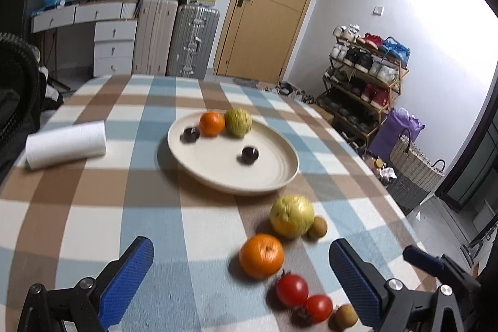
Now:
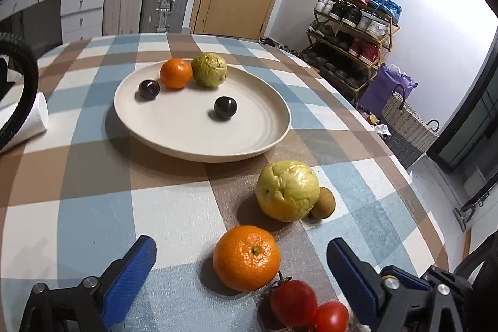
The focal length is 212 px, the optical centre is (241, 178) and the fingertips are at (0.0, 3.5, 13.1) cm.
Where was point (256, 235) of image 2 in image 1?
[269, 239]
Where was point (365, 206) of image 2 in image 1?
[355, 234]
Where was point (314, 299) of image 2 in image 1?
[307, 288]
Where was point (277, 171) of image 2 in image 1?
[285, 201]
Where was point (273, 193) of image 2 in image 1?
[281, 216]
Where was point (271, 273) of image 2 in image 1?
[277, 266]
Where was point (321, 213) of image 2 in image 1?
[316, 234]
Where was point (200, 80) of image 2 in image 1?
[231, 131]
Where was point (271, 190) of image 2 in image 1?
[280, 214]
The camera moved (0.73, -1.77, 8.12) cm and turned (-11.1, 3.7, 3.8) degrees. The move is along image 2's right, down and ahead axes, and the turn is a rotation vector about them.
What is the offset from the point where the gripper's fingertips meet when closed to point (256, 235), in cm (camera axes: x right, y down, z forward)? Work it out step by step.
In image 1: (269, 239)
Lens distortion: small
Without the rotation = (269, 239) rotated by (11.1, -3.7, -3.8) degrees = (257, 195)
Disparity in y = 195 - 235 = -40 px
Pixels from centre = 195 - 178 = 17 px
Depth = (focal length * move down - pixels from centre * move ahead) / disparity = (212 * (-1.77) - 17 * 8.12) / (-40) = (-375.24 - 138.04) / (-40) = -513.28 / (-40) = 12.8 cm
Right of the camera ~ 1.0 cm
Down from the camera ~ 3.6 cm
Offset = (right, down, depth) - fingertips = (1.0, 3.6, 12.8) - (0.0, 3.5, 13.1) = (1.0, 0.1, -0.3) cm
If I closed now, would that point be between the fingertips? yes
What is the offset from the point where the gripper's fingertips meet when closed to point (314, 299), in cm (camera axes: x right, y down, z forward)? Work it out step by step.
In image 1: (307, 288)
Lens distortion: significant, but it mostly cancels in the depth
Without the rotation = (307, 288) rotated by (11.1, -3.7, -3.8) degrees = (293, 235)
Disparity in y = 235 - 299 = -64 px
Pixels from centre = 235 - 178 = 57 px
Depth = (focal length * move down - pixels from centre * move ahead) / disparity = (212 * (-1.77) - 57 * 8.12) / (-64) = (-375.24 - 462.84) / (-64) = -838.08 / (-64) = 13.1 cm
Right of the camera ~ 5.5 cm
Down from the camera ~ 8.9 cm
Offset = (right, down, depth) - fingertips = (5.5, 8.9, 13.1) - (0.0, 3.5, 13.1) = (5.5, 5.4, 0.0) cm
If I closed now, would that point be between the fingertips? no
